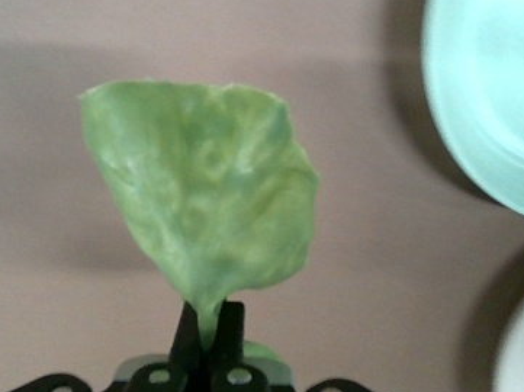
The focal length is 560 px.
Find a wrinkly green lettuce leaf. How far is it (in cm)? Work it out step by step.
Location: (206, 172)
Edges: (165, 82), (268, 285)
Size in the image = √((268 − 165)² + (285 − 82)²) = 228 px
Real size ≈ 5.8 cm
Depth = focal length × real size / size in the image = 560 × 5.8 / 228 = 14.2 cm
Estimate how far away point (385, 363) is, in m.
0.321
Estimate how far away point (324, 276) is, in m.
0.301
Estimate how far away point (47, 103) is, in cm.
26.5
